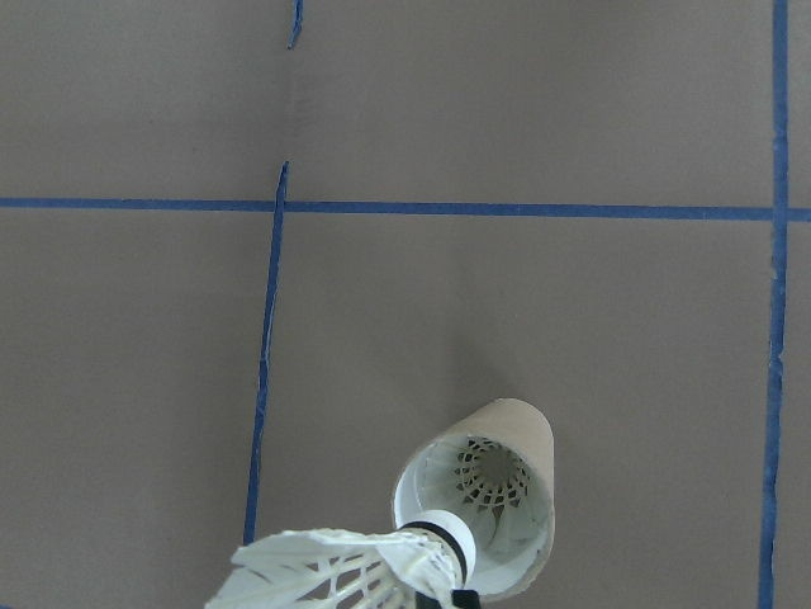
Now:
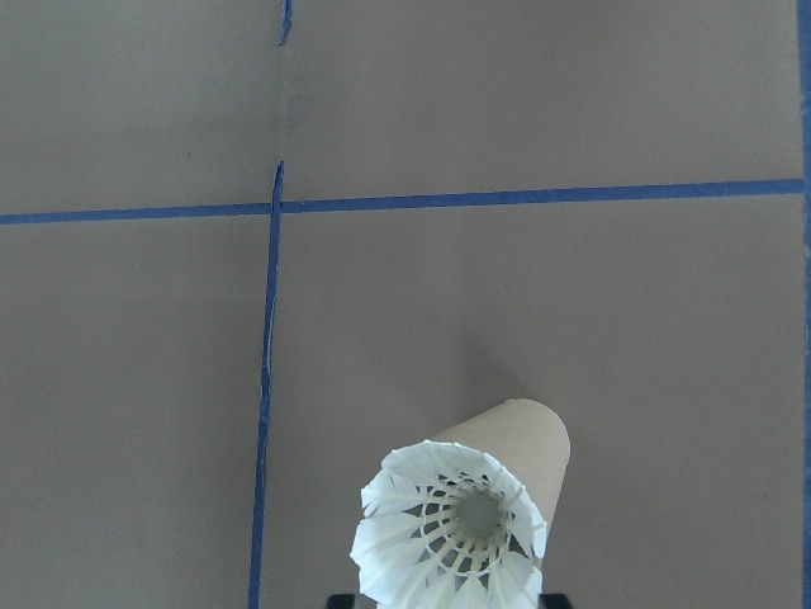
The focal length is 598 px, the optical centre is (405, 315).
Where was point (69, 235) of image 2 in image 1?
[65, 221]
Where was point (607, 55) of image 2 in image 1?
[602, 82]
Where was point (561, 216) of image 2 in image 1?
[554, 229]
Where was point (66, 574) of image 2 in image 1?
[51, 558]
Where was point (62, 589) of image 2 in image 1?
[47, 573]
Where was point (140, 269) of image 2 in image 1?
[138, 259]
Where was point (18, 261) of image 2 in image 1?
[10, 245]
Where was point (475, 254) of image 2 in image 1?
[472, 261]
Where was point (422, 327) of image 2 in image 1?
[419, 328]
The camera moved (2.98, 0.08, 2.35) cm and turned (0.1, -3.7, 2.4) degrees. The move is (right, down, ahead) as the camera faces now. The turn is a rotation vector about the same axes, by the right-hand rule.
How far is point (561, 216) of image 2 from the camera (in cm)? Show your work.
Match in image 1: (554, 229)
Lens distortion: small
Corrected for the turn = (554, 229) rotated by (-0.1, 3.7, -2.4) degrees = (592, 221)
Parallax in x = 592 - 561 = 31 px
Pixels from centre = 592 - 405 = 187 px
Depth = (focal length × move right - pixels from centre × move ahead) / parallax = (598 × 2.98 - 187 × 2.35) / 31 = (1782.04 - 439.45) / 31 = 1342.59 / 31 = 43.3 cm
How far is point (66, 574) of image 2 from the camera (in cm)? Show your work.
Match in image 1: (51, 558)
Lens distortion: small
Corrected for the turn = (51, 558) rotated by (-0.1, 3.7, -2.4) degrees = (111, 564)
Parallax in x = 111 - 66 = 45 px
Pixels from centre = 111 - 405 = -294 px
Depth = (focal length × move right - pixels from centre × move ahead) / parallax = (598 × 2.98 - (-294) × 2.35) / 45 = (1782.04 - (-690.9)) / 45 = 2472.94 / 45 = 55.0 cm
